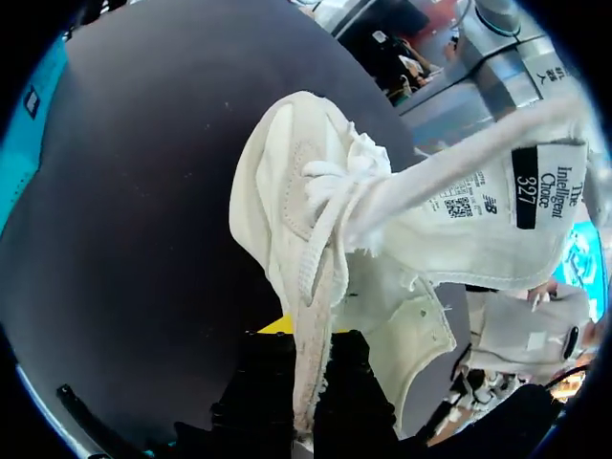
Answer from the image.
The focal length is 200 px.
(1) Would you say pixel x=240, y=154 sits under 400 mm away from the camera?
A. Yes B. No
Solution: A.
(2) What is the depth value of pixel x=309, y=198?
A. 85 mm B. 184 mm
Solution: A.
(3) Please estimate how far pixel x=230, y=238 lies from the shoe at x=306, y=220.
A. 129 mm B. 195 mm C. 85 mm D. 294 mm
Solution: A.
